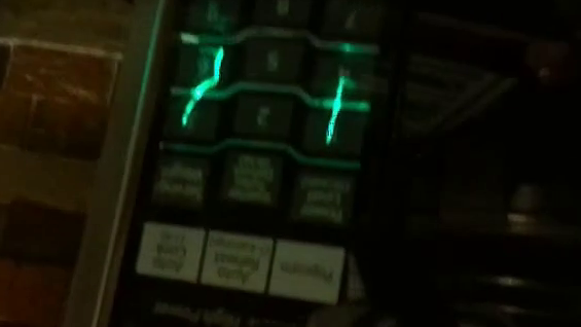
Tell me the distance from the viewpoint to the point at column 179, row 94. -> 23 cm
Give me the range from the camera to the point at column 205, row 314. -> 21 cm
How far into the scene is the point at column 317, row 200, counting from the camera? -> 22 cm
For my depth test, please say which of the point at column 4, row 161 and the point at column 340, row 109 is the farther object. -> the point at column 4, row 161
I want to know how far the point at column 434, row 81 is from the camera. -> 25 cm
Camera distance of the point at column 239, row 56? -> 23 cm
